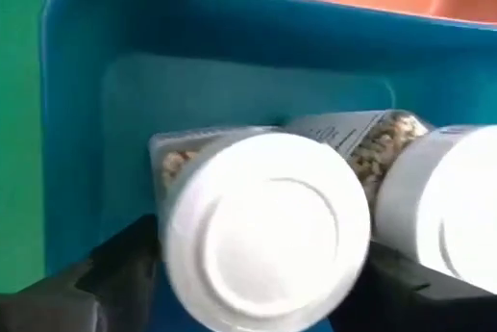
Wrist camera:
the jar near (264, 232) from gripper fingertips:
0.047 m
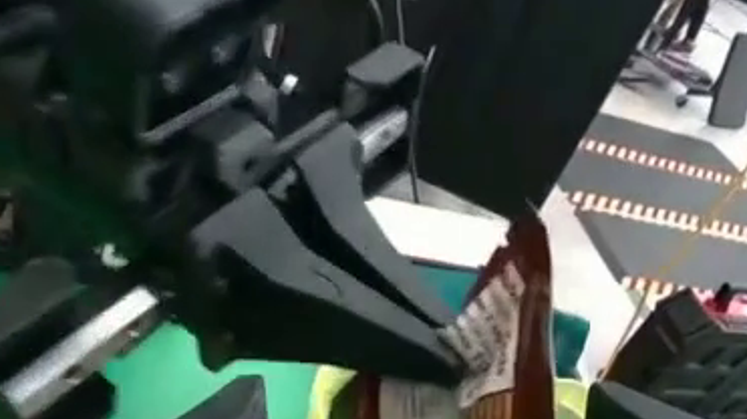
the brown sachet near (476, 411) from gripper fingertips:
0.061 m
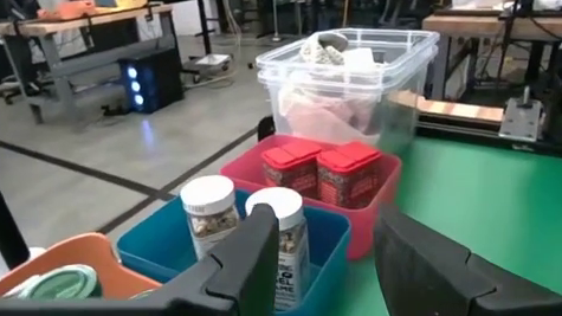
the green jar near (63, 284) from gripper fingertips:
0.206 m
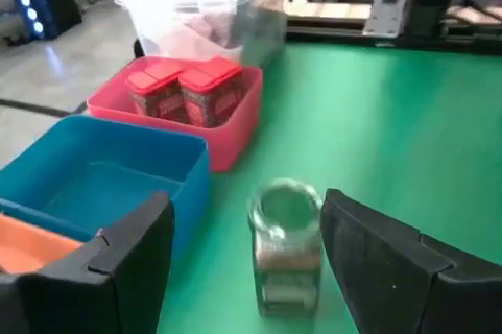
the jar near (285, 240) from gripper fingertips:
0.083 m
